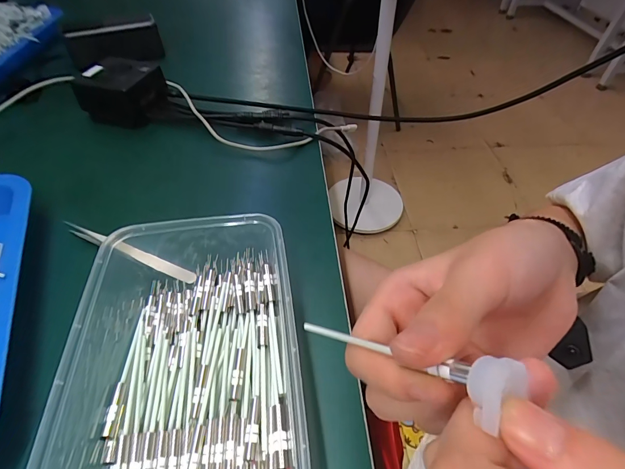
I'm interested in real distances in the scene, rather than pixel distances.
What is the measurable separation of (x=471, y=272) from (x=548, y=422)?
5.7 centimetres

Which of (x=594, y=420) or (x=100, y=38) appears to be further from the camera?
(x=100, y=38)

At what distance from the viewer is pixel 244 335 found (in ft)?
0.711

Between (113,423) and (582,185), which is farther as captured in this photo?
(582,185)

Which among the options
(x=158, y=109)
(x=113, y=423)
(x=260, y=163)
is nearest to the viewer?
(x=113, y=423)

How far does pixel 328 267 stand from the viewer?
289 mm

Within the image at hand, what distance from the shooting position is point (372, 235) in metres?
1.332

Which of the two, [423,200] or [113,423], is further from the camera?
[423,200]

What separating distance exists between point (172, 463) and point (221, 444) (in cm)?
2.5

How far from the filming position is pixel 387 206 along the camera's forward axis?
4.617ft

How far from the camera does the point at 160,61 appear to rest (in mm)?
569

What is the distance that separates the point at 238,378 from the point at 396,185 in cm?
143.9

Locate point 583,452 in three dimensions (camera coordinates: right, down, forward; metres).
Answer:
(0.064, 0.051, 0.082)

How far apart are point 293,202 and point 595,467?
0.983 feet

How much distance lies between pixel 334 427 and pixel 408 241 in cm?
116.0

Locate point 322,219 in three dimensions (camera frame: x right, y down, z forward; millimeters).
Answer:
(9, -14, 334)

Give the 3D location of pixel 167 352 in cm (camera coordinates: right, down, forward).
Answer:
(-9.2, 7.5, 22.0)

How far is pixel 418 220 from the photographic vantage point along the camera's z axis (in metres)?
1.369

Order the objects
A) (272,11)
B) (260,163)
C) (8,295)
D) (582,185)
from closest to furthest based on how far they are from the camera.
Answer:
(8,295), (582,185), (260,163), (272,11)

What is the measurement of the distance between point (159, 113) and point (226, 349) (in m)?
0.329

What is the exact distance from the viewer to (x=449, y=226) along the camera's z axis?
1.363 m

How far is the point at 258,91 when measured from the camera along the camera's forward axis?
49.5 cm

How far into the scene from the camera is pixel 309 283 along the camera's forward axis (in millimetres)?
279
